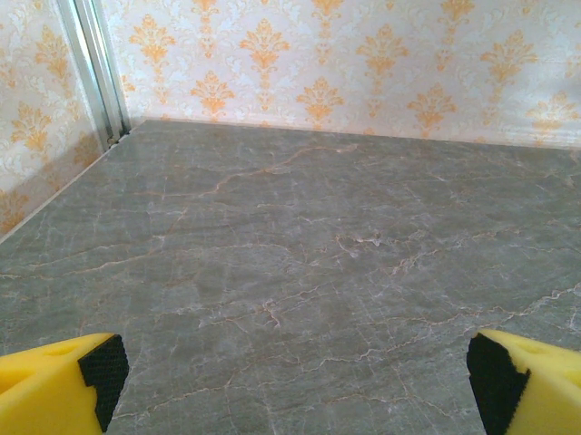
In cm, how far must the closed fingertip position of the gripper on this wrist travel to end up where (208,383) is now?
12.3

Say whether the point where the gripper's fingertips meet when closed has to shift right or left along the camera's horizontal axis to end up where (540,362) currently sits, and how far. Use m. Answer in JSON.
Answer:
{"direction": "right", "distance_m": 0.049}

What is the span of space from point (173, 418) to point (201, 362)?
1.27 inches

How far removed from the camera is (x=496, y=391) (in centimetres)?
8.0

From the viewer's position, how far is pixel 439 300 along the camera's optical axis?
244mm

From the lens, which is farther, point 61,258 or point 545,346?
point 61,258

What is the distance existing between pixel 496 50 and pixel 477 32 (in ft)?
0.10

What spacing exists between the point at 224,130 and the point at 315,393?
365 millimetres

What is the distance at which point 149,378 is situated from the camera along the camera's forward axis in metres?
0.20

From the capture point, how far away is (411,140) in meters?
0.45

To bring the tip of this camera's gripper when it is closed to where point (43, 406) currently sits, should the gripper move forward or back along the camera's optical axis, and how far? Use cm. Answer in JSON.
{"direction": "back", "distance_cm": 2.5}

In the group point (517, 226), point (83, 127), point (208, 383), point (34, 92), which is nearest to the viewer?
point (208, 383)

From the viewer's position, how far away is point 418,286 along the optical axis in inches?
9.98

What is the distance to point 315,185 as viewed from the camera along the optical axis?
0.36m

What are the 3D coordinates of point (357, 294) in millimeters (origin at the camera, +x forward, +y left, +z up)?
(246, -49, -53)

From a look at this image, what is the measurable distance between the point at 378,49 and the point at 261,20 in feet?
0.46

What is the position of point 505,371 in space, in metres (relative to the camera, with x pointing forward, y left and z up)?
(0.076, -0.047, -0.033)

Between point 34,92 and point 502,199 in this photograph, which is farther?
point 34,92

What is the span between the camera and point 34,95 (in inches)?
15.12

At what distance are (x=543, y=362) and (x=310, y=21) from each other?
429mm

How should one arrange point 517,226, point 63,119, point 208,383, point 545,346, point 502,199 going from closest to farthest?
point 545,346 < point 208,383 < point 517,226 < point 502,199 < point 63,119

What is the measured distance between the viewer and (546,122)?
440 mm

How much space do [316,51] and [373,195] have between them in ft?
0.67

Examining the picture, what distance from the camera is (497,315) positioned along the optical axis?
0.23 meters

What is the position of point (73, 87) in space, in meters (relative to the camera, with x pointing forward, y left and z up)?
(0.441, 0.264, 0.163)

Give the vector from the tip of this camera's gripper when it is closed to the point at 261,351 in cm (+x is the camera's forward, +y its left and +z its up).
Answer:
(11.7, 1.6, -4.4)

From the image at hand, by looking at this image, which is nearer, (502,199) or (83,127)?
(502,199)
